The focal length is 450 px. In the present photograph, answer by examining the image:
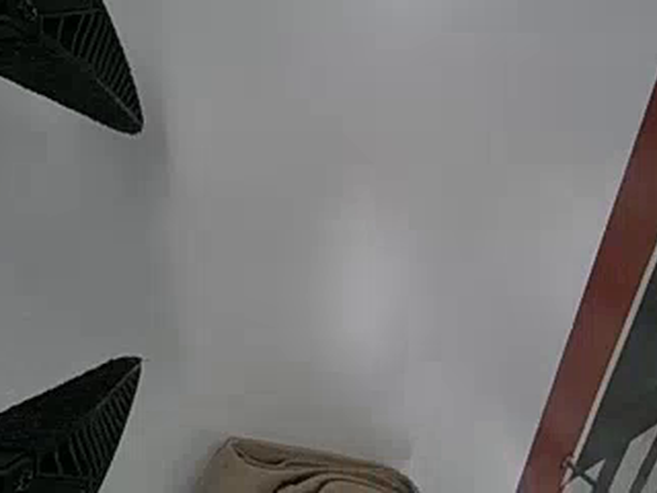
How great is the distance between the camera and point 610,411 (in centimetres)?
313.8

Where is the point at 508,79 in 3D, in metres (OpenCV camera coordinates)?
(0.129, -0.121, 0.322)

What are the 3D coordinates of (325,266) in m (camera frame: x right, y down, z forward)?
(-0.002, 0.013, 0.298)

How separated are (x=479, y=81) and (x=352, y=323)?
194 millimetres

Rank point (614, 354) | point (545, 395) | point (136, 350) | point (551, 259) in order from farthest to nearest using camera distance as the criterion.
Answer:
point (614, 354) → point (545, 395) → point (551, 259) → point (136, 350)

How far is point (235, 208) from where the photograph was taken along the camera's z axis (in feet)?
0.815

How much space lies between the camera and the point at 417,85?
282 mm

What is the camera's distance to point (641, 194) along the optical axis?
2.260 m

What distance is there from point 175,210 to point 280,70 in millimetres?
92

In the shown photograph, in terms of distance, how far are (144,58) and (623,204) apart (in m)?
2.526

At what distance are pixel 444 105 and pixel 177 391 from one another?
254 millimetres

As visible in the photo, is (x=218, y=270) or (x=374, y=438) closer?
(x=218, y=270)

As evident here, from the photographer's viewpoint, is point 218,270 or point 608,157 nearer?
point 218,270

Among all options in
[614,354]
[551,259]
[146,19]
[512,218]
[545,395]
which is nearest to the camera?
[146,19]

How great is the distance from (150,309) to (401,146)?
184 mm

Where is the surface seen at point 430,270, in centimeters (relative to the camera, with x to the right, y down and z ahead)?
(8.0, 1.9, 35.6)

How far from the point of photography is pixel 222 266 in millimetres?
258

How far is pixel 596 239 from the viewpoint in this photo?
47.8cm

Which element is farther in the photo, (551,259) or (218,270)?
(551,259)

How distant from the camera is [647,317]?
2.870m

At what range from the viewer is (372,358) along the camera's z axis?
35.9 cm

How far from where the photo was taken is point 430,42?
10.82 inches

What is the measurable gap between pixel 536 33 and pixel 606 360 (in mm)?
3052
